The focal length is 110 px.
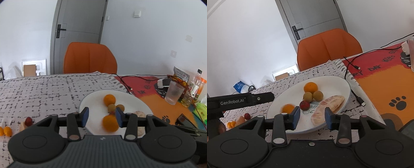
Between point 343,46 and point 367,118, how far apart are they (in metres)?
0.778

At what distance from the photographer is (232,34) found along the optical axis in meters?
1.525

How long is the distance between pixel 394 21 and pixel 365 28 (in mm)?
514

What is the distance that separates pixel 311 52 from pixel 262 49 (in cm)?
127.9

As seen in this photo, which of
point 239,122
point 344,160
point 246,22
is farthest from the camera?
point 246,22

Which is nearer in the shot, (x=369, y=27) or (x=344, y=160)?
(x=344, y=160)

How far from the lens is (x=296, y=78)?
20.12 inches

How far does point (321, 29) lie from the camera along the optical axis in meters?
1.563

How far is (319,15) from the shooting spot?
146.7cm

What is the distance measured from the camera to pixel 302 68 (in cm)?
73.9

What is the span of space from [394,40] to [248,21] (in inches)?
80.06

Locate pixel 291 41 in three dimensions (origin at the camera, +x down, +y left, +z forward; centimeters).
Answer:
(-66.7, 29.8, 164.7)

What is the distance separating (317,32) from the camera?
1.586m

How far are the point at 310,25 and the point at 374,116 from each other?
1.678 meters

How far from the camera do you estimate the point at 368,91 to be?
0.833 feet

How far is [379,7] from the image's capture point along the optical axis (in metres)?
0.579

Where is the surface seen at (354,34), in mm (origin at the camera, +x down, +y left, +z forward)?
(-690, -611, 1345)

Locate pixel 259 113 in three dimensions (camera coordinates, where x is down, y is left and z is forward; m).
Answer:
(0.100, 0.174, 0.344)

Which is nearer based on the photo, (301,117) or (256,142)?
(256,142)

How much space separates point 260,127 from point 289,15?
1.789m

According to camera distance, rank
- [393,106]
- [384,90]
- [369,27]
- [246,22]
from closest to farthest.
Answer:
[393,106] → [384,90] → [369,27] → [246,22]

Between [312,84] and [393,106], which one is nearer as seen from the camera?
[393,106]

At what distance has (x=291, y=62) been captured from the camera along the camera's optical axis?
179.1cm
